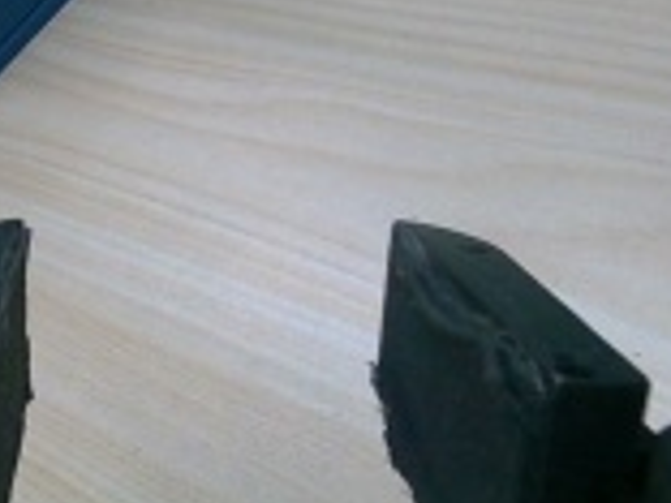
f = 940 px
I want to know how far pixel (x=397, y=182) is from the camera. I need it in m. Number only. 0.230
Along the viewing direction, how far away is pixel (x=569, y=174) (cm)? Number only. 22.3
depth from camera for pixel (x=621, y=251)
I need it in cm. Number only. 20.8
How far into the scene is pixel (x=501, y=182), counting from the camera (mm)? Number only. 224
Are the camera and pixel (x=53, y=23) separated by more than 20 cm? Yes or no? Yes.
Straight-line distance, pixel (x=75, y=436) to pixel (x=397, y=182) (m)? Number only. 0.096
